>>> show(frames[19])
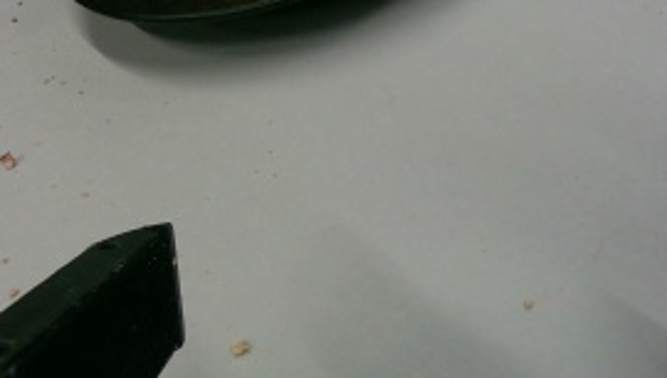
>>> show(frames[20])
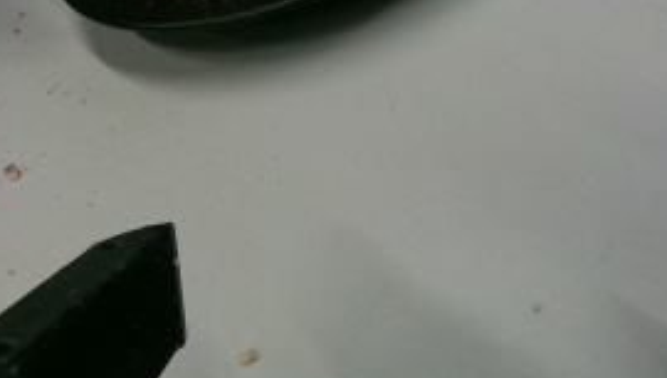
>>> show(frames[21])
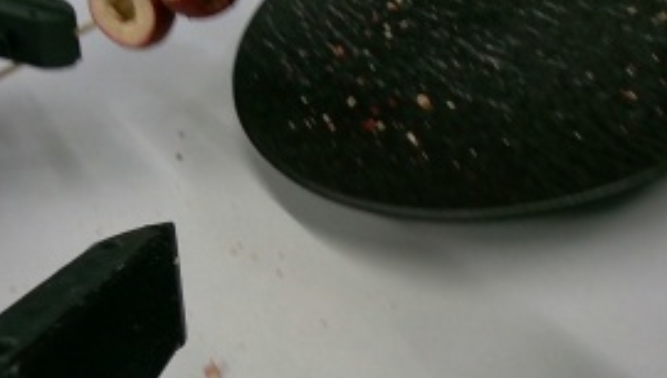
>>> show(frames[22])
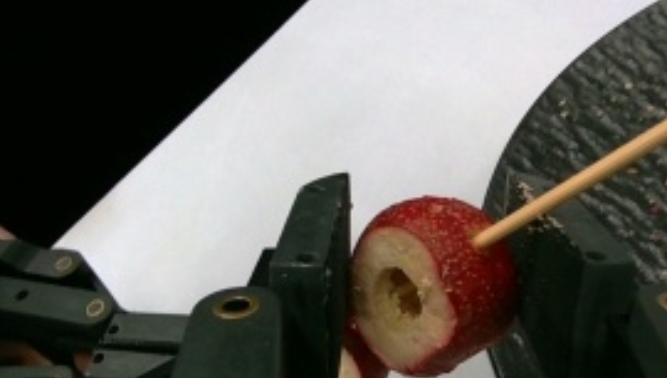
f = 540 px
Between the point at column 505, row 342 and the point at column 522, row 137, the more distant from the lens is the point at column 522, row 137.
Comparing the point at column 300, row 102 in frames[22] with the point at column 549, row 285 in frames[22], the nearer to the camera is the point at column 549, row 285 in frames[22].
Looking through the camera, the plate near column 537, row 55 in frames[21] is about 7.5 inches away.
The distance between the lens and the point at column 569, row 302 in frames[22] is 2.8 inches.
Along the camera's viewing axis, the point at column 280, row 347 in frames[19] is 5.1 inches out.
